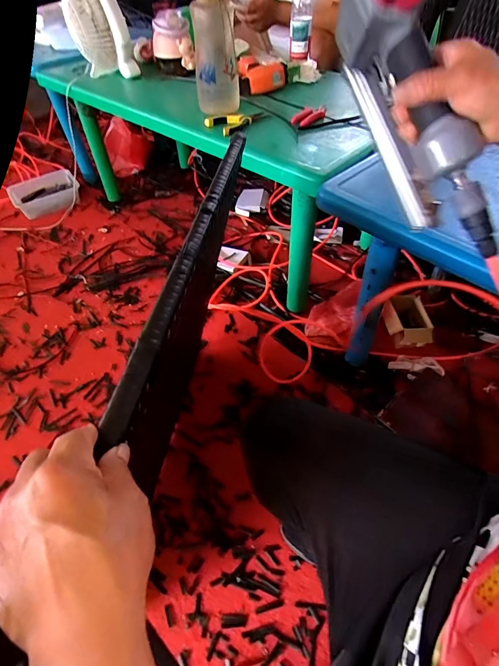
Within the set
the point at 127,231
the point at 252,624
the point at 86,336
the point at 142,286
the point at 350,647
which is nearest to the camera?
the point at 350,647

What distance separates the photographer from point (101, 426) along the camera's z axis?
0.244 meters

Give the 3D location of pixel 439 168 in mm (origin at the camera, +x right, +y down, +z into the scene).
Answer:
(178, -154, 335)

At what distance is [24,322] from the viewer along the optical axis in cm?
117.1

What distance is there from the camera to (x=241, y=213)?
1.556m

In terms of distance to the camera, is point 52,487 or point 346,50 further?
point 346,50

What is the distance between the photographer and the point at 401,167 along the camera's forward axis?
1.341 feet

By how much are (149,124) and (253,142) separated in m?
0.399

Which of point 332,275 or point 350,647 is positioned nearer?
point 350,647

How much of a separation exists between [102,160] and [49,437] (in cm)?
119.8

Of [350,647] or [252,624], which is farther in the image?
[252,624]

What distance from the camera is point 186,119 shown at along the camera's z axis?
125.5 cm

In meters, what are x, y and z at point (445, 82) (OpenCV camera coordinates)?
(0.163, -0.208, 0.298)

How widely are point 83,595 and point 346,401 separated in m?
0.841

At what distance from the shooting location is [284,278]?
4.181ft

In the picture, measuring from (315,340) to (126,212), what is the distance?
1125mm

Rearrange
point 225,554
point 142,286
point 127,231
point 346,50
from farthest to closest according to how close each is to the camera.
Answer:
point 127,231 > point 142,286 > point 225,554 > point 346,50

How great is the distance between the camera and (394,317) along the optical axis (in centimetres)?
98.8

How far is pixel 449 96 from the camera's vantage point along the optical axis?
0.303 meters

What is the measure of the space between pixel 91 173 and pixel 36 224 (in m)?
0.357

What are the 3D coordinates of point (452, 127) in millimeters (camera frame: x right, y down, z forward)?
(179, -181, 317)

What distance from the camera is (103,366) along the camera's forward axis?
1.032 meters

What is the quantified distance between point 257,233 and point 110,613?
1392 millimetres
